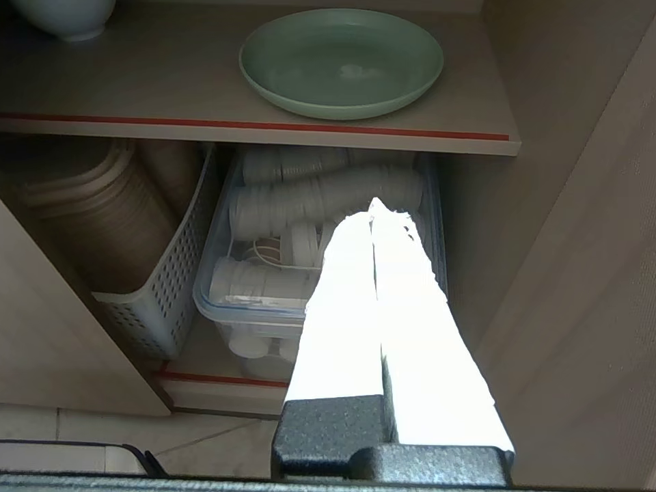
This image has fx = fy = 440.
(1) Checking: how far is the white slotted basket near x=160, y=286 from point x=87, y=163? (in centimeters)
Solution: about 18.4 cm
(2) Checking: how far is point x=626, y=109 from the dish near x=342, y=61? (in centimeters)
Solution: about 31.0 cm
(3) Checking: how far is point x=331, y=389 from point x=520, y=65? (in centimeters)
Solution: about 41.0 cm
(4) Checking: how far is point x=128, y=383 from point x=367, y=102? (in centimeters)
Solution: about 45.9 cm
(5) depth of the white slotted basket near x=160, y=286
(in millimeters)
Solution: about 600 mm
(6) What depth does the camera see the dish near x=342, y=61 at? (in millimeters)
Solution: about 473 mm
